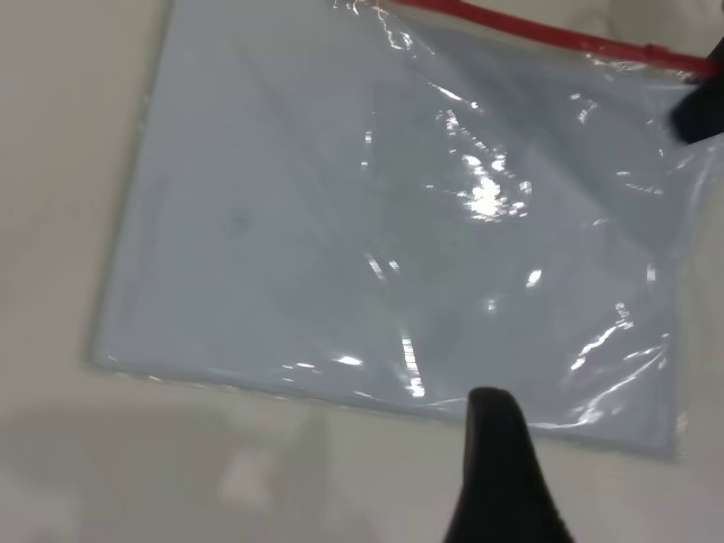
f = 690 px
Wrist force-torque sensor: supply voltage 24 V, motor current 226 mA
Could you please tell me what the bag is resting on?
The bag is lying on a pale, off-white surface.

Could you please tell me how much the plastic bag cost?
Can't tell from the photo.

Tell which is farther away: the zipper located at x=531, y=29 or pixel x=317, y=513. Tell me briefly.
The zipper located at x=531, y=29 sits farther back.

Now find how far the zipper located at x=531, y=29 is from pixel x=484, y=157. Tell me briefly.
Just about 8.6 cm.

Depth reading at pixel x=576, y=169? Tell me briefly.
Maybe 38.4 cm.

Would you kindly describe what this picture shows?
A shiny clear plastic bag with a red strip along its top edge and a flat grey-blue interior lies on a pale surface, with dark gripper fingers at the edges of the view.

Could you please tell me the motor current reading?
The motor current reading is 226 mA.

Estimate how far from the lens pixel x=300, y=35 is. Tell me briefly.
I'd estimate 36.9 cm.

